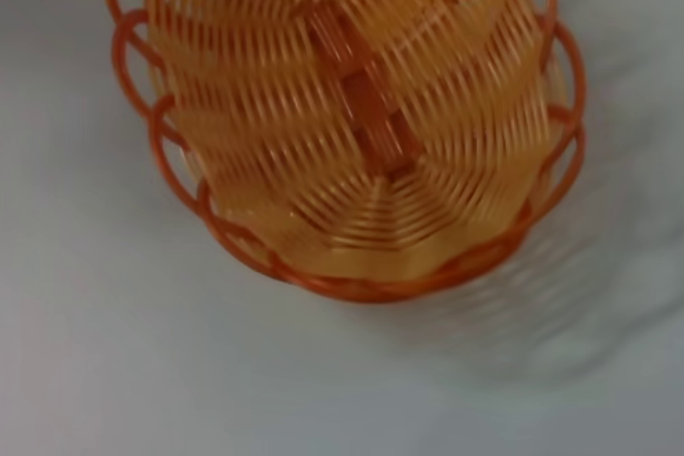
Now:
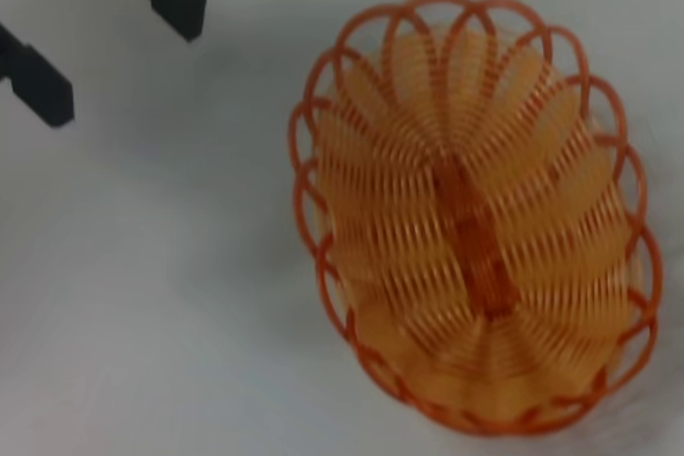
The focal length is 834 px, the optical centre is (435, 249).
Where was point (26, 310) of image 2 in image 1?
out of view
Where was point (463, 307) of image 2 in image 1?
[358, 173]
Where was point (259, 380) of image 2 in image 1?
[119, 295]
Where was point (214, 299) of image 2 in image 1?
[57, 209]
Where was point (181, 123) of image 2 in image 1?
[4, 17]
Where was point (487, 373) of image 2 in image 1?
[392, 241]
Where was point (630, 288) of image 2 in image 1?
[550, 104]
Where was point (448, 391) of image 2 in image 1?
[344, 265]
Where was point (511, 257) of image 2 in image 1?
[411, 105]
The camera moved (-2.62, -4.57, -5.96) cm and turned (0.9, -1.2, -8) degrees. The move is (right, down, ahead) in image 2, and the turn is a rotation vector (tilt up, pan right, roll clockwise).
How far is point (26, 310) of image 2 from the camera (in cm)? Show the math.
Match in image 1: out of view, so can't triangulate
Depth by eye ≈ 34.4 cm
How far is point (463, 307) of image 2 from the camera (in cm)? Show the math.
Match in image 1: (358, 173)
Lens distortion: small
Corrected for the turn = (358, 173) rotated by (-0.9, 1.2, 8) degrees = (386, 178)
Disparity in y = 178 - 307 = -129 px
Pixels from centre = 178 - 249 = -71 px
Depth = (focal length * move down - pixels from centre * move ahead) / disparity = (834 * (-4.57) - (-71) * (-5.96)) / (-129) = (-3811.38 - 423.16) / (-129) = -4234.54 / (-129) = 32.8 cm
